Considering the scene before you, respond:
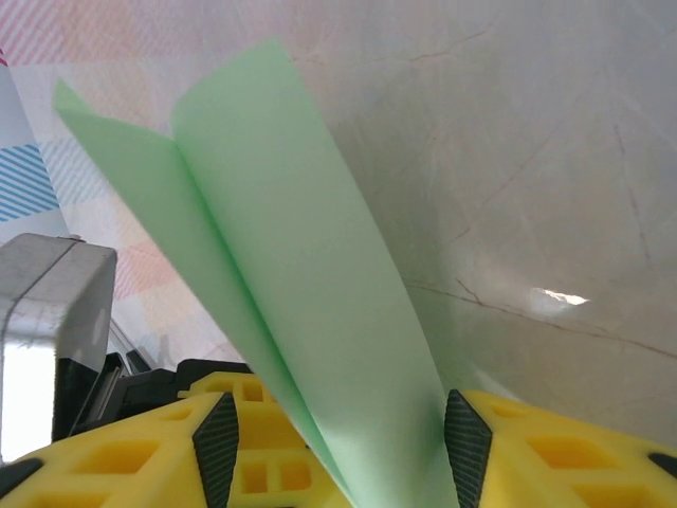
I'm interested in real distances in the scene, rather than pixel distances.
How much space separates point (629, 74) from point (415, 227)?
2.01 inches

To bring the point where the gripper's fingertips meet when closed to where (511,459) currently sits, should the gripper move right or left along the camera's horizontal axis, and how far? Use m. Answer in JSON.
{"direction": "right", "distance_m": 0.025}

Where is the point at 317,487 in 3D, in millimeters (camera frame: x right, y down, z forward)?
(-5, 67, 119)

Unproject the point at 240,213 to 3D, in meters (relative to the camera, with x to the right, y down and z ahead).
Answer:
(-0.018, -0.008, 0.078)

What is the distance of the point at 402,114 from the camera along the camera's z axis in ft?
0.30

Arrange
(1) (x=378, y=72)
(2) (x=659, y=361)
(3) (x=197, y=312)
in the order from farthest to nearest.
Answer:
1. (3) (x=197, y=312)
2. (1) (x=378, y=72)
3. (2) (x=659, y=361)

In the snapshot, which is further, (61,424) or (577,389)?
(61,424)

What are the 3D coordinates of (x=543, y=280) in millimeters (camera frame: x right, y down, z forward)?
(41, 5, 82)

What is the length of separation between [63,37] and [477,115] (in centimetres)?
28.0

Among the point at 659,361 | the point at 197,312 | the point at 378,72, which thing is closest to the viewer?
the point at 659,361

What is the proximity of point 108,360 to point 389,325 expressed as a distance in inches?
5.25

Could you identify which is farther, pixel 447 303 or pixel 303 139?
pixel 447 303

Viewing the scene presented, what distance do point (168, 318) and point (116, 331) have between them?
0.872ft

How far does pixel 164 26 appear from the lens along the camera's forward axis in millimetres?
156

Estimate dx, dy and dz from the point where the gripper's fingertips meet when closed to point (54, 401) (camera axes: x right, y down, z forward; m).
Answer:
(-0.067, -0.001, 0.004)

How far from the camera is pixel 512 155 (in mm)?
77

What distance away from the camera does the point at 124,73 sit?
0.659 feet

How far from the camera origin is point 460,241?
93 mm

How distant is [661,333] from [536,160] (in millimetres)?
36

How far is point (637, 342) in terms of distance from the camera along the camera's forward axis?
0.07 meters

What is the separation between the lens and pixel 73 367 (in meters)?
0.10

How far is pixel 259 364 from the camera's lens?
0.274ft

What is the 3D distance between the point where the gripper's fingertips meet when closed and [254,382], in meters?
0.07

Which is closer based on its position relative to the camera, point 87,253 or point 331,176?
point 331,176

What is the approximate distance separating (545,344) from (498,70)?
0.06 metres

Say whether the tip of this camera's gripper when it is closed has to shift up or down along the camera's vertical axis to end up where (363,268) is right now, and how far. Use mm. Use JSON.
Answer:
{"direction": "up", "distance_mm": 33}

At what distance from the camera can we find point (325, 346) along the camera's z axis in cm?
8.3
